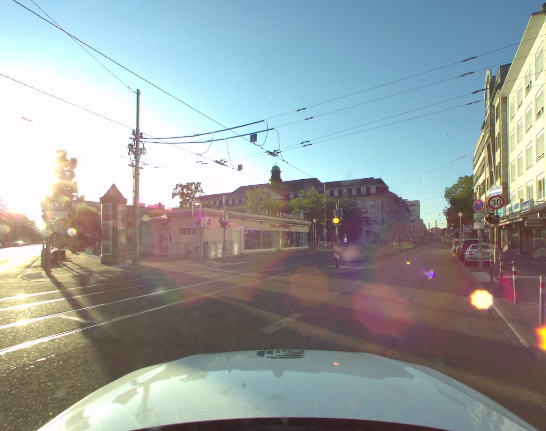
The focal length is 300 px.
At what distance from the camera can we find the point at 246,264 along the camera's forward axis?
57.0ft

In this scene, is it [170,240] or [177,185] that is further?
[177,185]

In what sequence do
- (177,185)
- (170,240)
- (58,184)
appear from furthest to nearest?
(177,185), (170,240), (58,184)

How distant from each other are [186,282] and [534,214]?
21190 mm

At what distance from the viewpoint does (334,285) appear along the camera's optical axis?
9061 millimetres

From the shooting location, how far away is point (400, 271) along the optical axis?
43.0 feet

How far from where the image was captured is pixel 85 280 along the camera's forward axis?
414 inches

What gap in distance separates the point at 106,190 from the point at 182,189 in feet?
73.5

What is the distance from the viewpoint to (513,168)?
30.0m

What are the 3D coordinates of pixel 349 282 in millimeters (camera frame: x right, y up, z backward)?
(2575, -2242, -9811)

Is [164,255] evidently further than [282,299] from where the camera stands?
Yes

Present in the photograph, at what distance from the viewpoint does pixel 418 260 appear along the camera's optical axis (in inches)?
805

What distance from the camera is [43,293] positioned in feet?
25.8

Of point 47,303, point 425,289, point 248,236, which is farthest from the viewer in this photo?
point 248,236

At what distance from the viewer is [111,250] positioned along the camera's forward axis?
19.6m

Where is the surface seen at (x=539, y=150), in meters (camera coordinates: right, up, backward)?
(19.68, 4.71, -22.10)

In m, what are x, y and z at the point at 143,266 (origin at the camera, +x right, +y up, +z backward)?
(-6.83, -2.68, -15.61)

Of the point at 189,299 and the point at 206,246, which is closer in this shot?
the point at 189,299

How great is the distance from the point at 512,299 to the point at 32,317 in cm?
1030

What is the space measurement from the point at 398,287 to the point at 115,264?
16.1m

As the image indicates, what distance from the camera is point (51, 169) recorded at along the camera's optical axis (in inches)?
869

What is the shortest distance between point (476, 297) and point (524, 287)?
282 cm

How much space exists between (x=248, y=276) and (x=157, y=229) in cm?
2470
